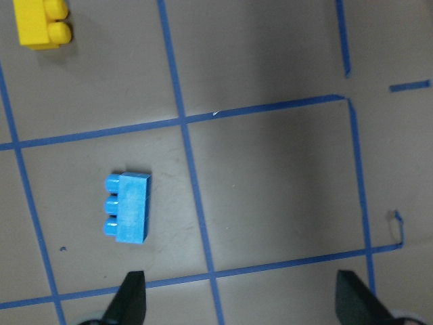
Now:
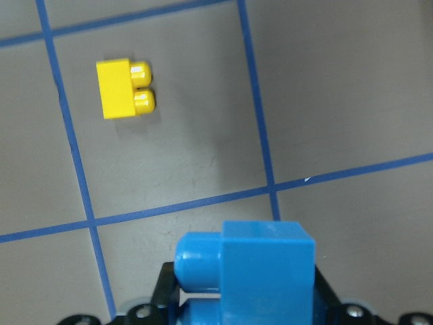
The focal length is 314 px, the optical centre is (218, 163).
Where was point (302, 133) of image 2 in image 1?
[209, 69]
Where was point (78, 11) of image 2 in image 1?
out of view
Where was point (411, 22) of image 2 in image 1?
out of view
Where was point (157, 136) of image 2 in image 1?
[75, 66]
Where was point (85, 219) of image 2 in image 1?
[10, 141]
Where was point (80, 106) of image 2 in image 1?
[5, 36]
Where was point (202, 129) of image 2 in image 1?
[117, 62]
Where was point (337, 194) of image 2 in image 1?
[242, 128]
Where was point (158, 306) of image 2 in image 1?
on the gripper
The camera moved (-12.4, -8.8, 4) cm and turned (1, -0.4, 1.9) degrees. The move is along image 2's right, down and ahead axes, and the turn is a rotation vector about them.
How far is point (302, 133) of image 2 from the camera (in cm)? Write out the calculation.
Same point in image 1: (209, 69)
Lens distortion: small
Without the rotation = (209, 69) rotated by (-1, 0.4, -1.9) degrees = (208, 75)
Shift in x = 208 - 302 = -94 px
Pixels from centre = 208 - 218 = -10 px
Depth = (focal length * move right - pixels from centre * move ahead) / shift = (314 * (-12.4) - (-10) * 4) / (-94) = (-3893.6 - (-40)) / (-94) = -3853.6 / (-94) = 41.0 cm
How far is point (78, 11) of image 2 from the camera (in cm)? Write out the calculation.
Same point in image 1: out of view, so can't triangulate
Depth by eye ~ 38.8 cm
